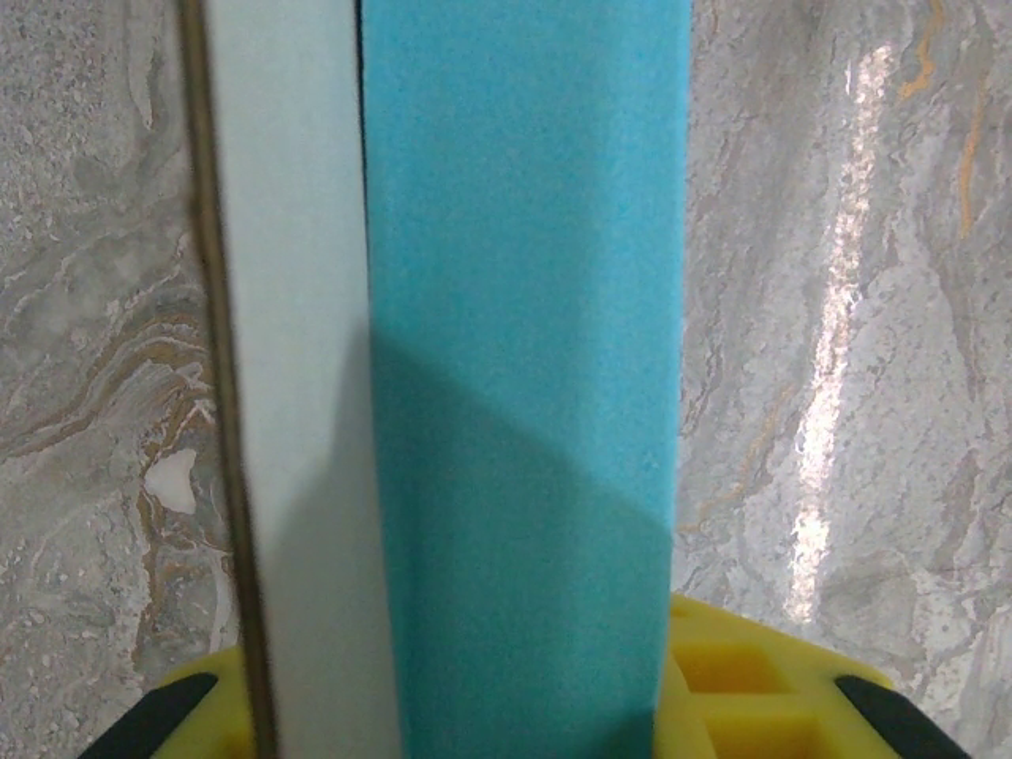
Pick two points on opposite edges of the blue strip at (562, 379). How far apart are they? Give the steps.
Actual size ≈ 2.7 cm
Edge pixels: (373, 379), (677, 379)
Size in the image = 677 - 373 = 304 px
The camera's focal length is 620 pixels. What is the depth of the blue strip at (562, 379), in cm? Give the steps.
Distance = focal length * actual size / size in the image = 620 * 2.7 / 304 = 5.5 cm
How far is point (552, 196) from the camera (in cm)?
5.3
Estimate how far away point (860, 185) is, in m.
0.169
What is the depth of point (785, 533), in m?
0.183
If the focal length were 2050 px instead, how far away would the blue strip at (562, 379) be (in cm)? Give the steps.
Distance = focal length * actual size / size in the image = 2050 * 2.7 / 304 = 18.2 cm
